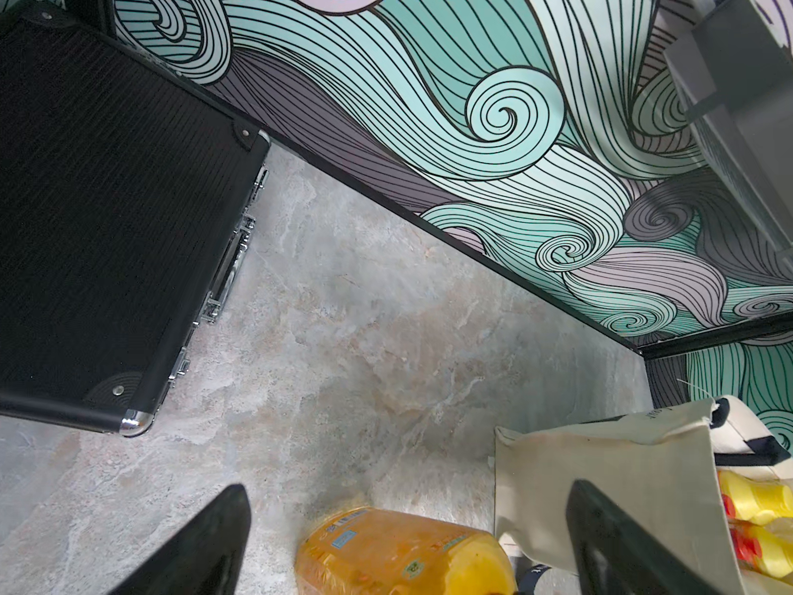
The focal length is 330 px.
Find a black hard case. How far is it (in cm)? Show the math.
Location: (68, 207)
Endpoints: (48, 423), (116, 41)
Size in the image = sqrt((116 - 48)^2 + (423 - 41)^2) = 388 px
Real size: about 31.0 cm
Depth = focal length * real size / size in the image = 330 * 31.0 / 388 = 26.4 cm
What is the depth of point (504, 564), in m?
0.22
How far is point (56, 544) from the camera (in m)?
0.23
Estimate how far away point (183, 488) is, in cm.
28.1
